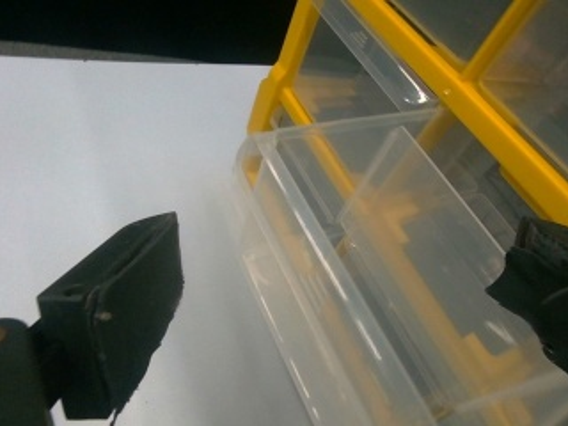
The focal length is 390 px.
- Camera-wise, pixel 565,116 or pixel 66,320, which is closer? Use a full sentence.
- Measured from the camera, the closer of pixel 565,116 and pixel 66,320 is pixel 66,320.
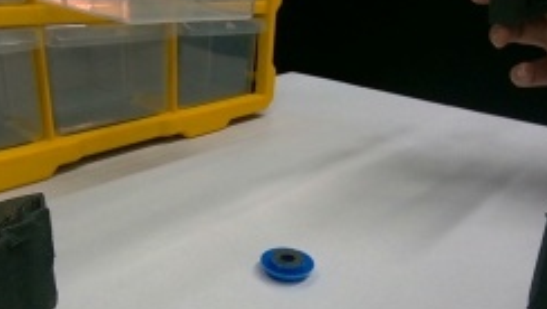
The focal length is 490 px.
- Camera-wise, the yellow organizer @ 12,157 or the small blue disc @ 288,263, which is closer? Use a full sentence.
- Measured from the camera, the closer of the yellow organizer @ 12,157 and the small blue disc @ 288,263 is the small blue disc.
